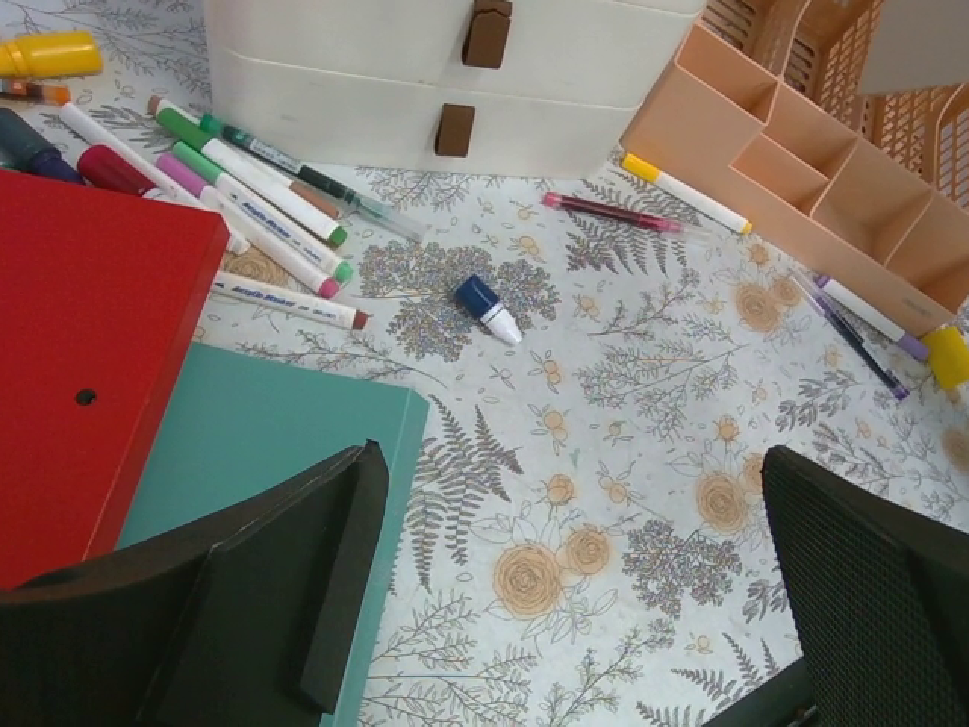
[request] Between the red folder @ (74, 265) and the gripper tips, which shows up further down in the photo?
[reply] the gripper tips
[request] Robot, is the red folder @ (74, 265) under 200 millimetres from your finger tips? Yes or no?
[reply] no
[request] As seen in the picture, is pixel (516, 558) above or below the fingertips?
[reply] below
